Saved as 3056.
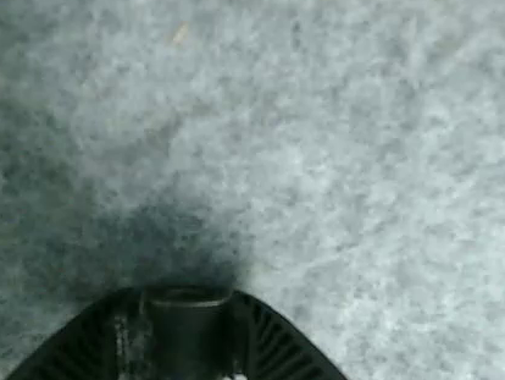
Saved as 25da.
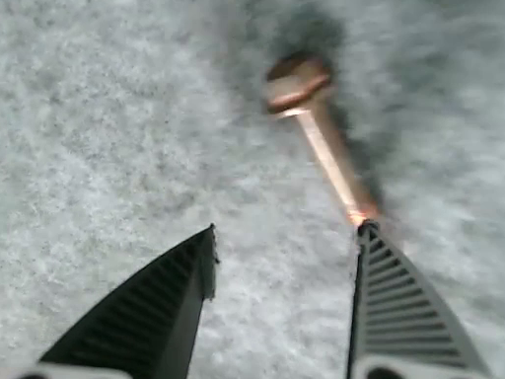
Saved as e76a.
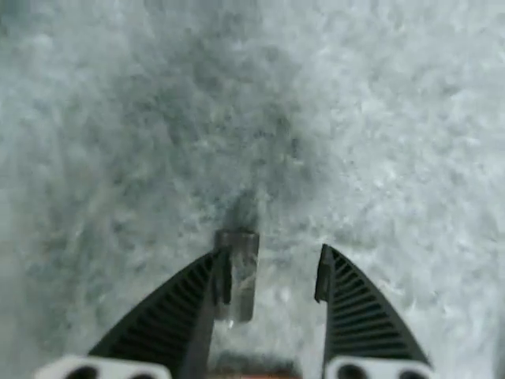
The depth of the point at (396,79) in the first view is 11 cm.
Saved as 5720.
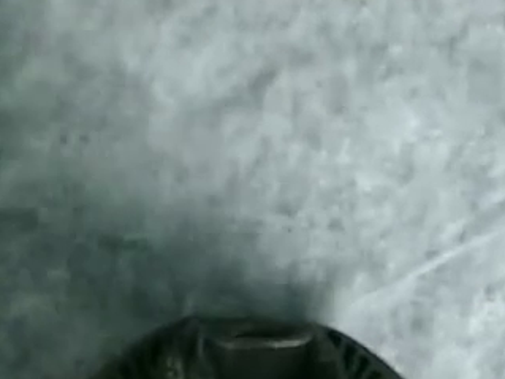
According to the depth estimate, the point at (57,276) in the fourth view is 12 cm from the camera.
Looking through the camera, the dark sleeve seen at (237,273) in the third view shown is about 14 cm away.
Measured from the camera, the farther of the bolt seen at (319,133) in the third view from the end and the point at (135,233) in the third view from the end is the point at (135,233) in the third view from the end.
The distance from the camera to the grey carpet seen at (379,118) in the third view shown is 17 cm.
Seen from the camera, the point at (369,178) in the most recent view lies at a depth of 12 cm.
